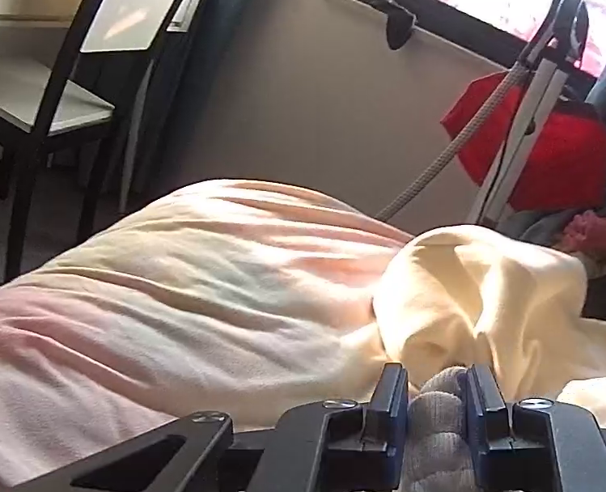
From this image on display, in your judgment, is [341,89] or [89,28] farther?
[341,89]

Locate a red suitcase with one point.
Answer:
[538, 146]

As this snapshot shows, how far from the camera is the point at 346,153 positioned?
179.9cm

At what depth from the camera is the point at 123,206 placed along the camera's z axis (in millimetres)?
1876

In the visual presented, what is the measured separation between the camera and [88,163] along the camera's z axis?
187.1 cm

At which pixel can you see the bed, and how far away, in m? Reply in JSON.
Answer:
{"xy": [109, 316], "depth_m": 0.405}

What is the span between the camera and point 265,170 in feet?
6.236

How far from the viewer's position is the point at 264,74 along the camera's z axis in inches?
72.09

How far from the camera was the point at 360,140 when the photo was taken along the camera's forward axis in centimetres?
177.6

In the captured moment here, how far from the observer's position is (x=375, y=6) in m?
1.695

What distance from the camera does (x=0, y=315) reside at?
37.3 centimetres

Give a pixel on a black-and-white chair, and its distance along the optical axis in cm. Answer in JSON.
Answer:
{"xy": [109, 9], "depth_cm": 114.9}

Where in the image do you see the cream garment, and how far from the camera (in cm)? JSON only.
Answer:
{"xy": [497, 300], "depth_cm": 46.3}

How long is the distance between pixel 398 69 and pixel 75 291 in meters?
1.445

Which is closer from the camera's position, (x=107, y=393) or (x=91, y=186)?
(x=107, y=393)

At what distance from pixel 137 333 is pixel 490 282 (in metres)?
0.282

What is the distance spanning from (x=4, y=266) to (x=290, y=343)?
1.236m

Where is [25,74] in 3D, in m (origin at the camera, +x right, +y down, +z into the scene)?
(-0.748, -0.430, 1.428)

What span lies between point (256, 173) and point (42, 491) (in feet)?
6.094

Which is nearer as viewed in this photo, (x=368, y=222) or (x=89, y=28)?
(x=368, y=222)

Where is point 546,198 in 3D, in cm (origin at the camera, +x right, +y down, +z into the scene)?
(56.6, -11.1, 133.3)
